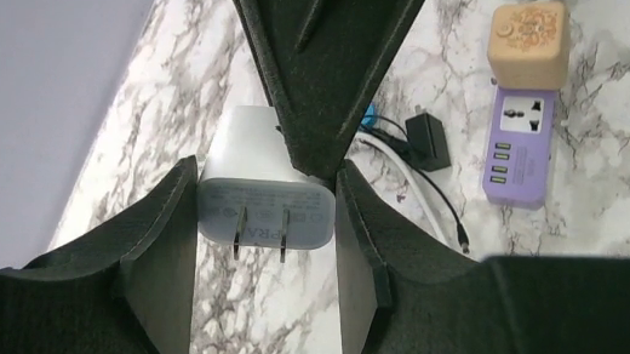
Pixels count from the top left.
- Should a rope on the purple power strip be pulled rightwards to centre it in the frame? Format: JSON
- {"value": "no"}
- To centre the tan cube socket in the frame, would a right or left pan of the camera help? Format: JSON
- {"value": "right"}
- Placing a thin print of this photo face up on a lightbox and looking down, which side would the purple power strip appear on: right or left? Format: JSON
- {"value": "right"}
- Of the two upright gridlines in a rule-of-thirds overlay, which one, right or left, is closer to the tan cube socket? Format: JSON
- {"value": "right"}
